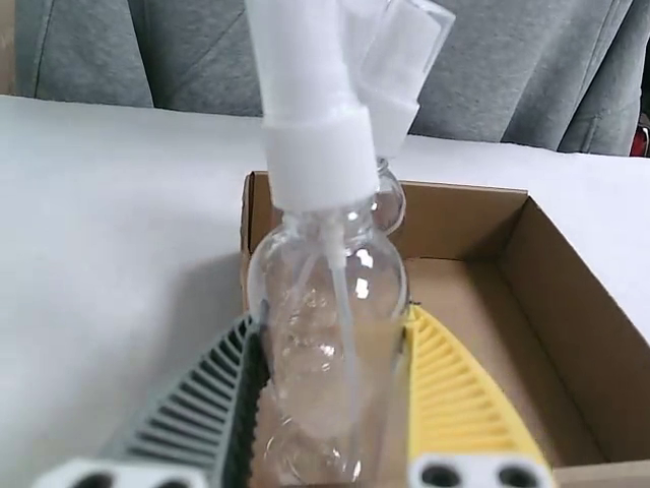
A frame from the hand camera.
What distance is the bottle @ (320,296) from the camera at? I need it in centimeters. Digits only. 10.5
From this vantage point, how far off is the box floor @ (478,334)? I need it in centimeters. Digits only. 25.3
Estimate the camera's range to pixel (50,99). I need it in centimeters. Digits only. 42.3
